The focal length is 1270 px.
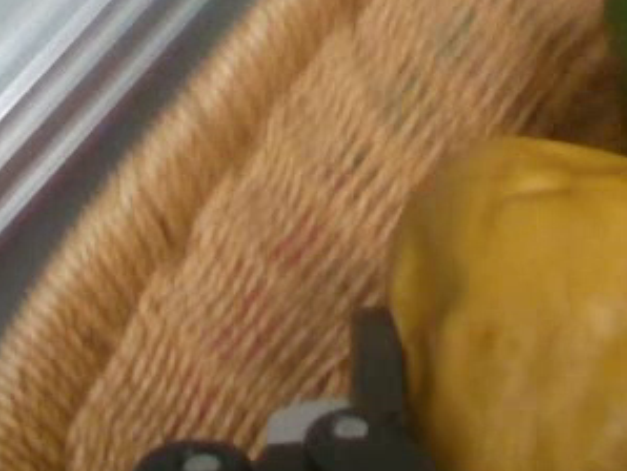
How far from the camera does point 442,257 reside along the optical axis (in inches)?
6.87

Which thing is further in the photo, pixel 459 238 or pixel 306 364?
pixel 306 364

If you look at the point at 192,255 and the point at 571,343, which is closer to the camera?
the point at 571,343

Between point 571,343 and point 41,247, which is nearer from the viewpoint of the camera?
point 571,343

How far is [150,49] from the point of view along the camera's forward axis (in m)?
0.341

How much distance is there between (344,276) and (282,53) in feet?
0.189

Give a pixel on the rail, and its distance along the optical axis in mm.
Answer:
(22, 95), 329 mm

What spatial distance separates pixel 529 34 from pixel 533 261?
16.3cm

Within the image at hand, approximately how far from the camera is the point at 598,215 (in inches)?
6.67

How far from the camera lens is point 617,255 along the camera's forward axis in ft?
0.540

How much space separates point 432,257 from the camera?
6.97 inches

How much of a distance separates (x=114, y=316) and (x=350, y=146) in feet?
0.229

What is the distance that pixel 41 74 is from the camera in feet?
1.083

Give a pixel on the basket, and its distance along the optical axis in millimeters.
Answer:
[232, 263], 290 millimeters

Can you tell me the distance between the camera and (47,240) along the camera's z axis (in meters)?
0.339

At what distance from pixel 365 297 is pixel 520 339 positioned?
14.5 centimetres

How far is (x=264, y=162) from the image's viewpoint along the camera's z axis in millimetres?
289

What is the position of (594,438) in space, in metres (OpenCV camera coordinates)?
(0.034, 0.024, 0.154)

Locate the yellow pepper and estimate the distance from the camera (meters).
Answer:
(577, 335), 0.158 meters

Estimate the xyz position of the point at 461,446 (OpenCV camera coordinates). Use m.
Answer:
(0.018, 0.026, 0.158)
